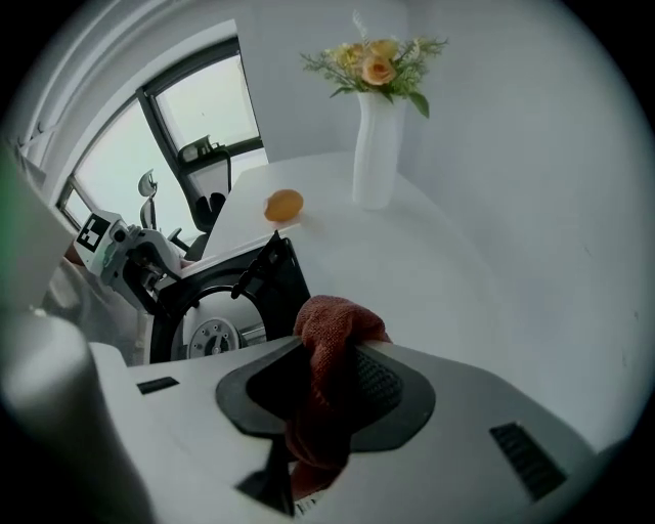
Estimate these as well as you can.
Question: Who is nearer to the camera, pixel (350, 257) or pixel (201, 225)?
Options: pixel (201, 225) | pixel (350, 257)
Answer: pixel (350, 257)

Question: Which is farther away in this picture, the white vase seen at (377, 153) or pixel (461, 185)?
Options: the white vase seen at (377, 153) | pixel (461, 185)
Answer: pixel (461, 185)

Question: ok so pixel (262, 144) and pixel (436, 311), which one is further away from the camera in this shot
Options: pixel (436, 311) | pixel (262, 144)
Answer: pixel (262, 144)

